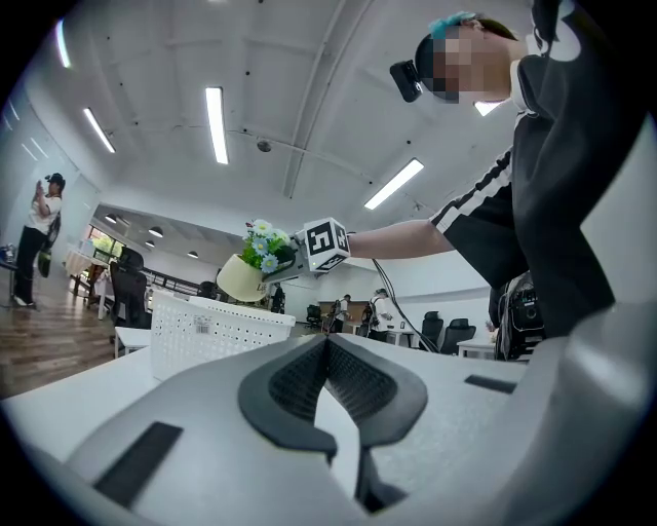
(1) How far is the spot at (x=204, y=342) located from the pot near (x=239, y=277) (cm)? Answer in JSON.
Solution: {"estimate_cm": 15.4}
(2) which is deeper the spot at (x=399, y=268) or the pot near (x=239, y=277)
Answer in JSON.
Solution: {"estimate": "spot at (x=399, y=268)"}
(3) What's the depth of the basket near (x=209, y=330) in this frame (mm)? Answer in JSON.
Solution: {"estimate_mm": 247}
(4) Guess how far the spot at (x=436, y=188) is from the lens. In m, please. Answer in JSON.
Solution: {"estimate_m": 2.442}
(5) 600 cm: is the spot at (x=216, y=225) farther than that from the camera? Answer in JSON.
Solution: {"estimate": false}
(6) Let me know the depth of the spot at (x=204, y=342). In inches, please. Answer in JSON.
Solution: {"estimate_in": 9.5}
